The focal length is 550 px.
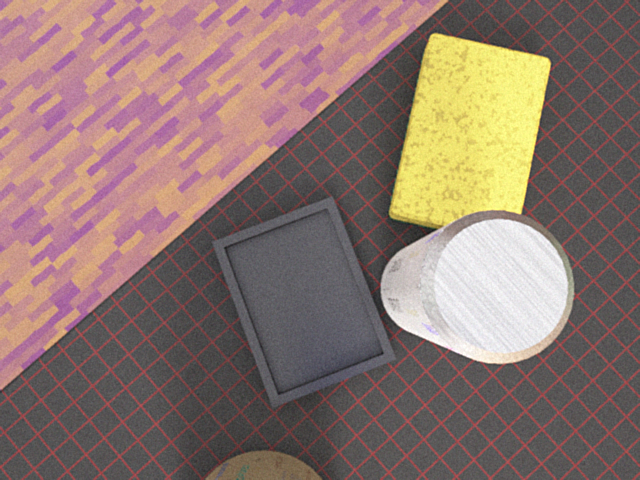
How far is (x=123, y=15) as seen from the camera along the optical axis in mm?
1197

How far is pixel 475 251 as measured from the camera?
186 mm

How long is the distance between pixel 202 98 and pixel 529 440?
40.71 inches

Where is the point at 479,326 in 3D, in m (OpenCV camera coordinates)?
(0.053, 0.029, 0.183)

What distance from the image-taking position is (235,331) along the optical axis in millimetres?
316

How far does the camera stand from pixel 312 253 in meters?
0.317

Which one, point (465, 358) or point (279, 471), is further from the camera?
point (465, 358)

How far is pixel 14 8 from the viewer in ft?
3.935

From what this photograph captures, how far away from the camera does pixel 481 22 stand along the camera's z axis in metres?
0.334

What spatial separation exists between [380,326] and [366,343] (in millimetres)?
15

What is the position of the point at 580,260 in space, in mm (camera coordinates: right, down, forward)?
(152, 12, 319)

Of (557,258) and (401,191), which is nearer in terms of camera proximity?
(557,258)

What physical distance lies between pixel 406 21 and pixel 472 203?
3.320ft

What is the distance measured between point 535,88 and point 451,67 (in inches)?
1.89

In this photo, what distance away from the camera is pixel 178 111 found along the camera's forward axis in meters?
1.176

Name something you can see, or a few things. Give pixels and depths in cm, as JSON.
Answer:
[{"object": "can", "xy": [482, 287], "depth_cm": 18.4}, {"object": "tray", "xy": [303, 301], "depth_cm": 31.4}]

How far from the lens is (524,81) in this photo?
1.000ft

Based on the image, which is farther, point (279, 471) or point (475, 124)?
point (475, 124)
